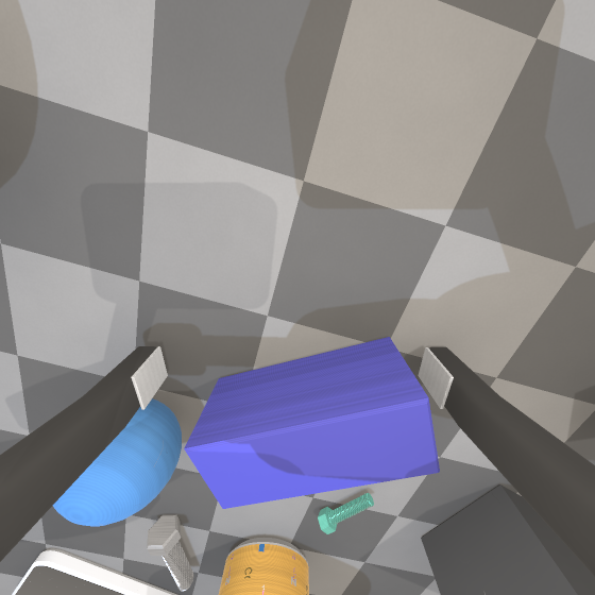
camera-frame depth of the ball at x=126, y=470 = 8.2 cm
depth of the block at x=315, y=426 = 7.2 cm
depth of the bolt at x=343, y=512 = 13.2 cm
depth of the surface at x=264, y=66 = 7.1 cm
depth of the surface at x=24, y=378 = 11.4 cm
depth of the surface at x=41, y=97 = 7.5 cm
